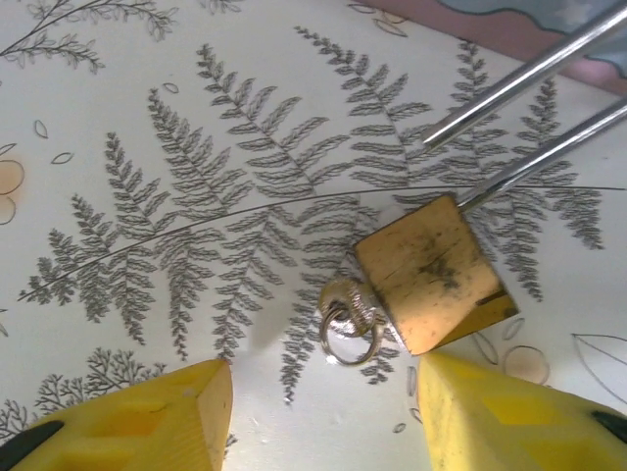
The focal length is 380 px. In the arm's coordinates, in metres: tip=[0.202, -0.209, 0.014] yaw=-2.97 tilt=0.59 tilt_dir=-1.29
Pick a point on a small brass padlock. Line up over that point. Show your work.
Small brass padlock: at (431, 270)
Going straight down, the gripper lands at: (325, 372)
Error right in the picture ≈ 0.027 m
Error up in the picture ≈ 0.025 m
Picture right, in the arm's axes = (cos(yaw), sin(yaw)) = (cos(-2.97), sin(-2.97)) = (-0.985, -0.171)
Picture up, in the arm's axes = (-sin(yaw), cos(yaw)) = (0.171, -0.985)
Move = error right × picture right + error up × picture up = 0.027 × (-0.985, -0.171) + 0.025 × (0.171, -0.985) = (-0.022, -0.029) m
New position = tip + move = (0.202, -0.209) + (-0.022, -0.029) = (0.180, -0.238) m
Distance to move = √((-0.022)² + (-0.029)²) = 0.036 m
Lined up already (within 0.02 m)? 0.036 ≥ 0.02, so no
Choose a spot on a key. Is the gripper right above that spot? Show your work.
Key: at (355, 307)
Going straight down, the gripper lands at: (325, 372)
Error right in the picture ≈ 0.008 m
Error up in the picture ≈ 0.016 m
Picture right, in the arm's axes = (cos(yaw), sin(yaw)) = (cos(-2.97), sin(-2.97)) = (-0.985, -0.171)
Picture up, in the arm's axes = (-sin(yaw), cos(yaw)) = (0.171, -0.985)
Move = error right × picture right + error up × picture up = 0.008 × (-0.985, -0.171) + 0.016 × (0.171, -0.985) = (-0.005, -0.017) m
New position = tip + move = (0.202, -0.209) + (-0.005, -0.017) = (0.197, -0.226) m
Distance to move = √((-0.005)² + (-0.017)²) = 0.018 m
Lined up (within 0.02 m)? 0.018 < 0.02, so yes
